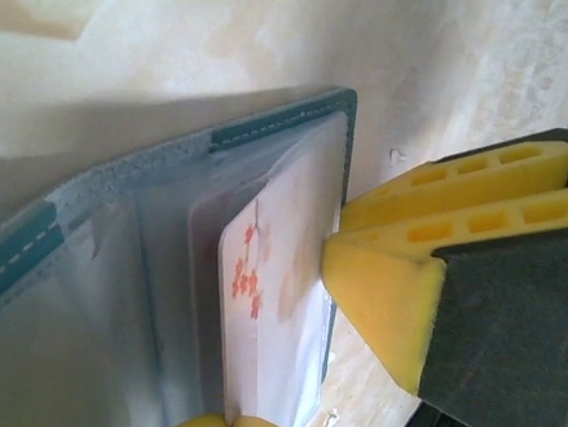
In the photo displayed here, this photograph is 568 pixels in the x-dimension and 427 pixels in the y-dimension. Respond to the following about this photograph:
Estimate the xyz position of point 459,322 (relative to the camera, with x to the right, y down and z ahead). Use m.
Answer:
(0.036, 0.023, 0.108)

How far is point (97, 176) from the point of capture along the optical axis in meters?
0.079

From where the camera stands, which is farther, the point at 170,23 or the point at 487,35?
the point at 487,35

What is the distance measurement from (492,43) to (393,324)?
17.7 centimetres

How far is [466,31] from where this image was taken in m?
0.213

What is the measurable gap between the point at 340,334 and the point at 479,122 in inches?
5.46

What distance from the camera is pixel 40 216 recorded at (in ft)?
0.231

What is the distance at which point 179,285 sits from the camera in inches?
3.74

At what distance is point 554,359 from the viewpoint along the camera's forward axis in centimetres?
10.5

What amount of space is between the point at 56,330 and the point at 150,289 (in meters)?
0.020

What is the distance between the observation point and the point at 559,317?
0.102 m

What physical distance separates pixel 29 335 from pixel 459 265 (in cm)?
8.0

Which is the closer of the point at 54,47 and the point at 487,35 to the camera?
the point at 54,47

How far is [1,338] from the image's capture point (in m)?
0.067

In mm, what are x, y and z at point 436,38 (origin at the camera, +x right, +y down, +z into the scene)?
(52, -61, 189)

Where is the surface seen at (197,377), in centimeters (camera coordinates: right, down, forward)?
(-1.8, 3.4, 10.3)

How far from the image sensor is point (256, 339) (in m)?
0.102

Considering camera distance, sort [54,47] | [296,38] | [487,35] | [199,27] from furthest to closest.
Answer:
1. [487,35]
2. [296,38]
3. [199,27]
4. [54,47]

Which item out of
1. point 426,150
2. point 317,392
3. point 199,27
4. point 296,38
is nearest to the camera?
point 199,27

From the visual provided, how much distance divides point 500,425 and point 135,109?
0.102 m

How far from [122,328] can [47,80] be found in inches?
1.67

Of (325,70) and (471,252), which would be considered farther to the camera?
(325,70)

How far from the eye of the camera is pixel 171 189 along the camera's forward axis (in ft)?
0.296
